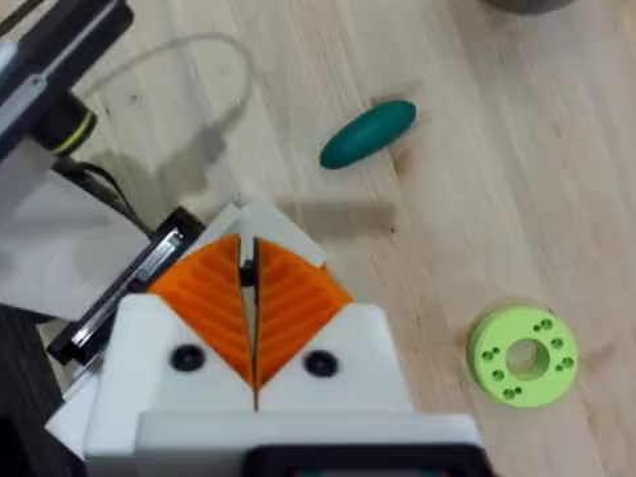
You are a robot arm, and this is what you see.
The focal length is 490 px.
The dark green vegetable at [370, 135] width?
about 3.5 cm
What is the longest measurement of the dark green vegetable at [370, 135]?
about 9.2 cm
depth of the dark green vegetable at [370, 135]
about 40.6 cm
